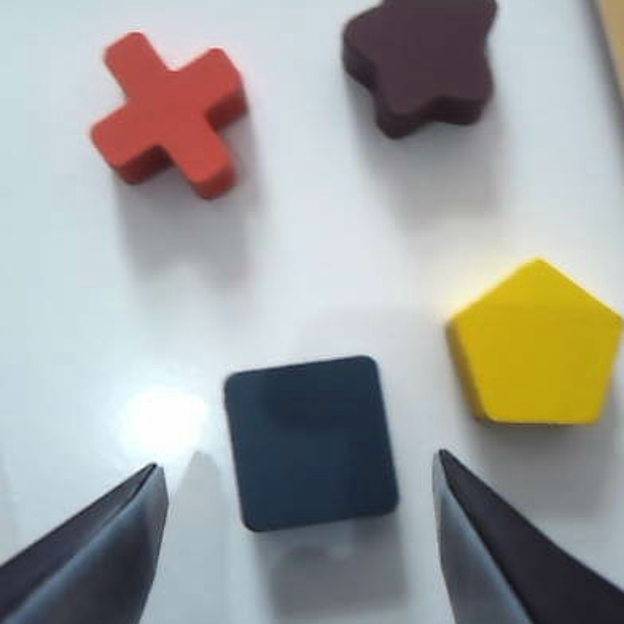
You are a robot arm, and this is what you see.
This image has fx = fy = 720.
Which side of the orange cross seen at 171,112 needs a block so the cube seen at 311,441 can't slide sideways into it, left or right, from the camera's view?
right
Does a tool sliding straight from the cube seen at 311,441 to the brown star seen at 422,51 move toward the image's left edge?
no
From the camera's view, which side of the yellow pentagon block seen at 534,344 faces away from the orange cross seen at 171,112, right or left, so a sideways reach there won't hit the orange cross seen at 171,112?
right
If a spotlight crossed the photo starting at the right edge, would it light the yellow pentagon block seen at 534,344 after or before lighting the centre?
before
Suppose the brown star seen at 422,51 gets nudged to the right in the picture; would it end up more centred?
no
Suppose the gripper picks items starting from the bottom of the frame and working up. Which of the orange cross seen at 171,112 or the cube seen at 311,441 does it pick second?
the orange cross
